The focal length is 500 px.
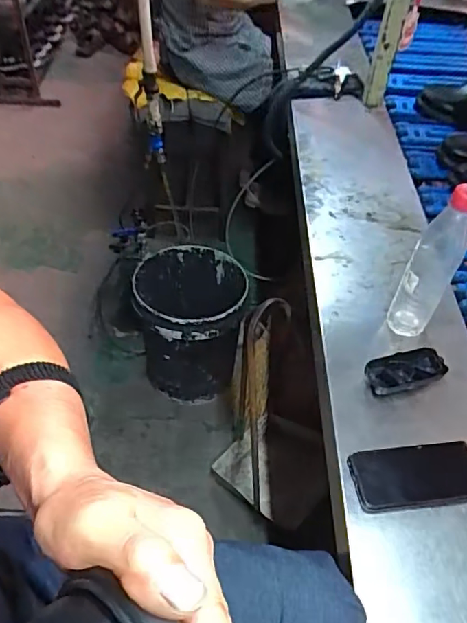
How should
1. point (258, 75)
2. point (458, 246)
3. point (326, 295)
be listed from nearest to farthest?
point (458, 246), point (326, 295), point (258, 75)

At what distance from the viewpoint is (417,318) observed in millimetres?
764

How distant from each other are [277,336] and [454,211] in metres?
0.879

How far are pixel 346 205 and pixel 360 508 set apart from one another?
64.3 centimetres

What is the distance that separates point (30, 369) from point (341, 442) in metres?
0.422

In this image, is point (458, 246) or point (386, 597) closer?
point (386, 597)

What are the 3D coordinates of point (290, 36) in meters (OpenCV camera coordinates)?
(0.184, -0.864, 1.869)

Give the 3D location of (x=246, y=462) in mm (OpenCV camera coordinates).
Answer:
(38, 440, 1386)

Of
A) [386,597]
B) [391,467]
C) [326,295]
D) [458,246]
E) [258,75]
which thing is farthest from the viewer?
[258,75]

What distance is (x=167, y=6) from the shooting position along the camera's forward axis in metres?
1.682

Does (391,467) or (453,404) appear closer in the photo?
(391,467)

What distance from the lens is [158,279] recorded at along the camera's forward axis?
1505 mm

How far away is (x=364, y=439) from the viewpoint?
0.631 m

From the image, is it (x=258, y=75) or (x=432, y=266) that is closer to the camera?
(x=432, y=266)

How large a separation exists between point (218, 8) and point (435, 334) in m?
1.366

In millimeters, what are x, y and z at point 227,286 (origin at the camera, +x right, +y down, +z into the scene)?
(-18, -59, 1520)

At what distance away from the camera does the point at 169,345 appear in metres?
1.352

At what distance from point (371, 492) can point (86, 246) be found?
1.732m

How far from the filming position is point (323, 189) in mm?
1069

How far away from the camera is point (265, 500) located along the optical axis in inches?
50.17

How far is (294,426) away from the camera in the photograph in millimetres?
1406

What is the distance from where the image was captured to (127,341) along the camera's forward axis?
5.641 ft

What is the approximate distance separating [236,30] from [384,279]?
135.2cm
